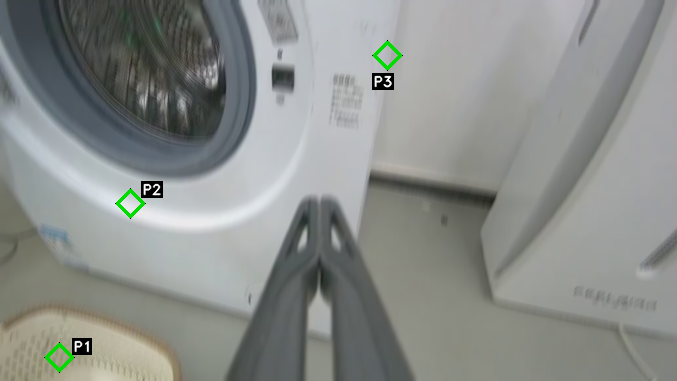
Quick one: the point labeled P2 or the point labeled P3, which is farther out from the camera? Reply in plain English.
I'd go with the point labeled P2.
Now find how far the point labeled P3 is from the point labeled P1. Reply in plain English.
That's roughly 66.9 centimetres.
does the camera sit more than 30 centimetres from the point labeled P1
yes
